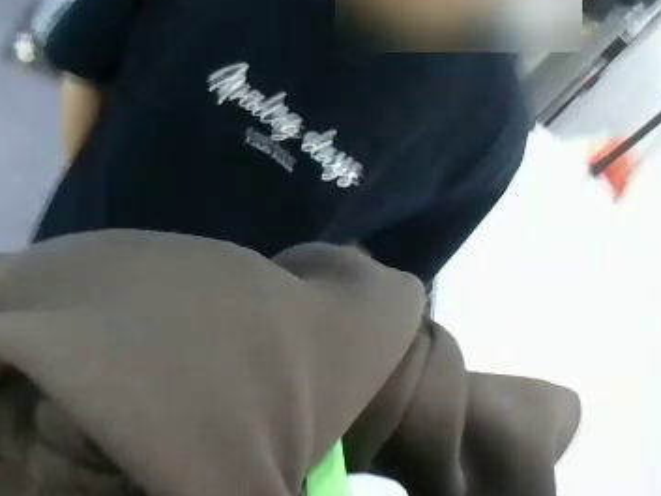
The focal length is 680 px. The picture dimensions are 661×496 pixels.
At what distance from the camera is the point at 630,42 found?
264.6cm

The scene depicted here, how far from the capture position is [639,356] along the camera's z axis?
2021mm

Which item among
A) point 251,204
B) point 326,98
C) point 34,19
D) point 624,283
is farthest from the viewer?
point 34,19

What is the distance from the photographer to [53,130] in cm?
203.8

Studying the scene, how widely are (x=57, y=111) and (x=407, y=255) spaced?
1.78 metres

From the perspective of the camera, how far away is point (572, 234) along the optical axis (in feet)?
5.26

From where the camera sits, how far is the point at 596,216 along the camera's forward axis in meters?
1.74

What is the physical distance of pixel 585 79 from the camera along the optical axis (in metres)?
2.70

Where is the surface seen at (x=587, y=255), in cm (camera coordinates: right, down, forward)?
(63.1, 1.5, 159.6)

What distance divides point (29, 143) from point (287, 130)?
1.66 meters

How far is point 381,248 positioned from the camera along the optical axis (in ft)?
2.13

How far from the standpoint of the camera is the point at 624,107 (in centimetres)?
260.5

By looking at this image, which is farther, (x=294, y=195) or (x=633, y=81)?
(x=633, y=81)

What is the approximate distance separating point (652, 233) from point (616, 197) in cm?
26.9

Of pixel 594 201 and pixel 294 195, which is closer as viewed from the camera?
pixel 294 195

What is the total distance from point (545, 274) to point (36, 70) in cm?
176.4

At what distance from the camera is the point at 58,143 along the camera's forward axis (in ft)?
6.64

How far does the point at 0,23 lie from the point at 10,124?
49.9 cm

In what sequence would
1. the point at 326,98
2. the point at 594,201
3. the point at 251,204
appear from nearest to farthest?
the point at 326,98 < the point at 251,204 < the point at 594,201

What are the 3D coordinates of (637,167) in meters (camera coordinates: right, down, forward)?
(1.189, -0.317, 2.446)

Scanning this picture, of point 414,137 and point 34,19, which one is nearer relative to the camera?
point 414,137

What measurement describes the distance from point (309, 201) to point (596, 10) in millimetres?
2582

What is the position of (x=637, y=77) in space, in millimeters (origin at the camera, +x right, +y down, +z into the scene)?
(1293, -723, 2613)
